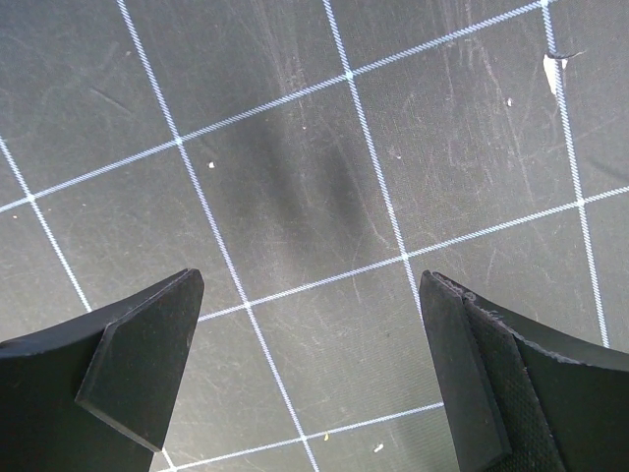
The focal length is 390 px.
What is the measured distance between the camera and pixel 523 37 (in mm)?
199

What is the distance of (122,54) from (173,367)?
7.12 inches

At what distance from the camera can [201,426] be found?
0.276 m

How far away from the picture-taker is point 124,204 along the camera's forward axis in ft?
0.773

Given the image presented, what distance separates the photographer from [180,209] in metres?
0.235

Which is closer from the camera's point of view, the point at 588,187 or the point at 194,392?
the point at 588,187

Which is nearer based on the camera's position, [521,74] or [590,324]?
[521,74]

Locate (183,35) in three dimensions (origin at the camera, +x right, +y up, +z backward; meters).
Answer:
(-0.073, 0.109, -0.209)

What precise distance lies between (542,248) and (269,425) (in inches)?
8.46

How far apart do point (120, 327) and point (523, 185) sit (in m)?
0.214

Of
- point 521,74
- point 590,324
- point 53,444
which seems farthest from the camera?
point 590,324

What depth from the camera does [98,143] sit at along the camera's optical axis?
0.745 feet

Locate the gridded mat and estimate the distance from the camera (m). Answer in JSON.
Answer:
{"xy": [296, 177], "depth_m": 0.225}

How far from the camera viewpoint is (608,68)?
0.656 feet

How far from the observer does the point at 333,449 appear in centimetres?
27.4

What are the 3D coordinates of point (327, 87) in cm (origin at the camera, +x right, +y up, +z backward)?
(0.6, 8.2, -21.1)

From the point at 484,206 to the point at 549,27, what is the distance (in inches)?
3.82

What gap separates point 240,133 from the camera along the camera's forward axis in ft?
0.723
